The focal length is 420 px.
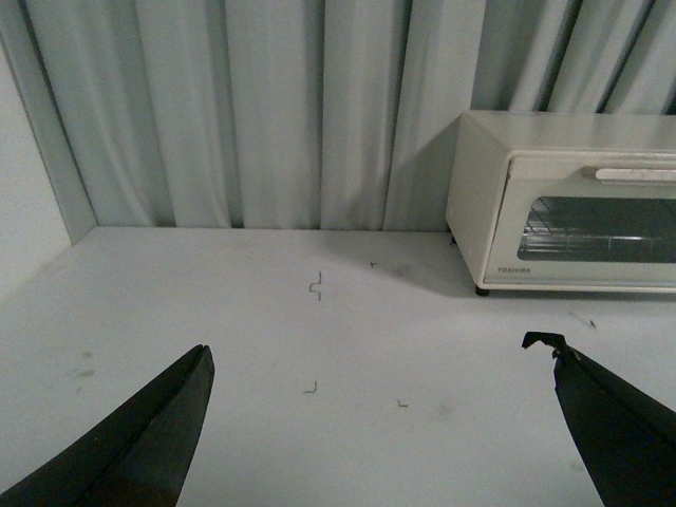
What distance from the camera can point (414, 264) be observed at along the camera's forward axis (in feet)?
2.08

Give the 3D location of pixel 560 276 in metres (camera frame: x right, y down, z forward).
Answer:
(0.279, 0.021, 0.525)

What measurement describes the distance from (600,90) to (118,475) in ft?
2.35

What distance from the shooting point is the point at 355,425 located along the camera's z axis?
390 millimetres

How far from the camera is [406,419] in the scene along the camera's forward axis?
397 mm

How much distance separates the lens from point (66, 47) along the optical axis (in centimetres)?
55.8

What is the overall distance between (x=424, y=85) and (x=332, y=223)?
255mm

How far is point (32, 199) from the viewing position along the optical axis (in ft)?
1.89

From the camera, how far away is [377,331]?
1.657 ft

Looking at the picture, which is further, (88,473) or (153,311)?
(153,311)

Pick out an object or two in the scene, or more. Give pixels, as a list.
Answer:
- oven [570, 200]

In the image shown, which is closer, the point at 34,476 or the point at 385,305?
the point at 34,476

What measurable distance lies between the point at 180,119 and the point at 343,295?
349mm

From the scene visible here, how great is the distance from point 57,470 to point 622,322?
0.62m

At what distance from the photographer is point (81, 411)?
0.40 meters

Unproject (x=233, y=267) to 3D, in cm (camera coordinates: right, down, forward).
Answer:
(-15.2, 1.2, 61.7)

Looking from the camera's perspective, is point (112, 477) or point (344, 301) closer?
point (112, 477)

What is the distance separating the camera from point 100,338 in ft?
1.58
